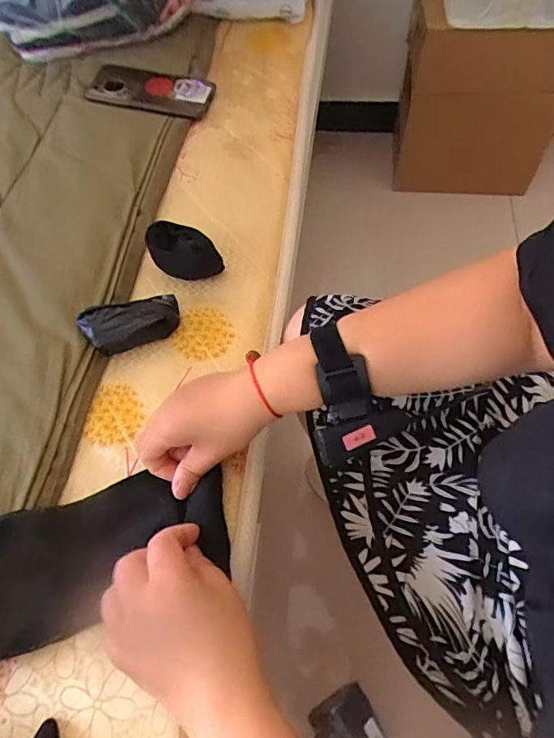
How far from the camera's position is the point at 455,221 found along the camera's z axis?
1.145 metres

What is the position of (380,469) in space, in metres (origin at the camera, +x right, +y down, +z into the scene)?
(0.096, 0.094, 0.463)

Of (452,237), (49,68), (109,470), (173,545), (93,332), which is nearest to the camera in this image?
(173,545)

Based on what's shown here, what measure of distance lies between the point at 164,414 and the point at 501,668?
306mm

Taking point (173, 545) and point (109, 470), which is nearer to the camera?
point (173, 545)

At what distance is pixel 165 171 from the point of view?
595 millimetres

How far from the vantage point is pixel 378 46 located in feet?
3.277

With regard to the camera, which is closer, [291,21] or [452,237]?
[291,21]

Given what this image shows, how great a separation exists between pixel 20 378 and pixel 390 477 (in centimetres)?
35.5

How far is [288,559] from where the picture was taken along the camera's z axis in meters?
1.252

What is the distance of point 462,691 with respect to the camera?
37.4 cm

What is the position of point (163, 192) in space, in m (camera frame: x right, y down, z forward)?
(-0.133, -0.207, 0.584)

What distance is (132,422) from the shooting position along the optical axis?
45.2cm

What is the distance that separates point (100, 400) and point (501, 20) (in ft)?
2.800

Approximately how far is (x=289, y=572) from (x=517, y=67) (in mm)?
1174

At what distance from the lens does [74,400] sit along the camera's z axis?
457 millimetres

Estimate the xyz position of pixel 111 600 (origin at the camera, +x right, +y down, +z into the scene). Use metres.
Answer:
(-0.112, 0.157, 0.338)

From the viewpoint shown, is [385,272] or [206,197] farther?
[385,272]

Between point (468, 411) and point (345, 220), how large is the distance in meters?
0.821

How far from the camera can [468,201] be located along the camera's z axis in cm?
110.6

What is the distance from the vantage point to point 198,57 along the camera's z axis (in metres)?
0.716

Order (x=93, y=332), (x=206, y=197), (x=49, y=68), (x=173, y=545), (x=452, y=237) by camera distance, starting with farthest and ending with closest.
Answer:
1. (x=452, y=237)
2. (x=49, y=68)
3. (x=206, y=197)
4. (x=93, y=332)
5. (x=173, y=545)

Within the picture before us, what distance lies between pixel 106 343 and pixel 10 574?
214 mm
